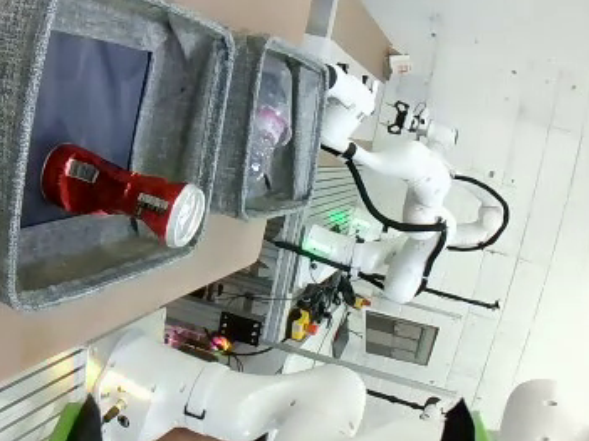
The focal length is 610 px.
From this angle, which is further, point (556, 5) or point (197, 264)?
point (556, 5)

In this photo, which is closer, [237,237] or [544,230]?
[237,237]

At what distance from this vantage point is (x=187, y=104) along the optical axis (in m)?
0.591

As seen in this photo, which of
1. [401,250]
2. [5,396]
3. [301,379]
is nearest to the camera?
[5,396]

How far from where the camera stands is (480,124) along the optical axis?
11.168 ft

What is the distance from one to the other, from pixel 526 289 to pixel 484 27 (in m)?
1.537

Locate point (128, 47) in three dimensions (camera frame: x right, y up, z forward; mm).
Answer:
(-148, 159, 524)

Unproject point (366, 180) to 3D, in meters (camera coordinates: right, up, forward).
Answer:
(0.269, 0.151, 2.250)

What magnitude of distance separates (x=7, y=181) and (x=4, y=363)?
208mm

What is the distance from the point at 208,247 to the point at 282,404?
0.850ft

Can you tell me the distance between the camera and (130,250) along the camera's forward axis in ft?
1.853

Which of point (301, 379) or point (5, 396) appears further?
point (301, 379)

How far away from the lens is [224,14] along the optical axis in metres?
0.704

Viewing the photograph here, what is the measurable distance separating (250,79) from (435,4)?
313.8cm

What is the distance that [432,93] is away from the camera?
11.430 ft

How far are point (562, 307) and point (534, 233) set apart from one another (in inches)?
18.10

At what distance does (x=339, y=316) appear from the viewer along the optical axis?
2.714 metres

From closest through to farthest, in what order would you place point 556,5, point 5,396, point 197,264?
1. point 5,396
2. point 197,264
3. point 556,5

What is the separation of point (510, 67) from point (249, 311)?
2.258 meters

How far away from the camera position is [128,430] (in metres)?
0.900

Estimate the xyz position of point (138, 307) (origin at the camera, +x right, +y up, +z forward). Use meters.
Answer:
(-0.178, -0.099, 0.675)

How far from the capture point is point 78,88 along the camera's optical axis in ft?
1.550

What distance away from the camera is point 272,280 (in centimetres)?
203.5
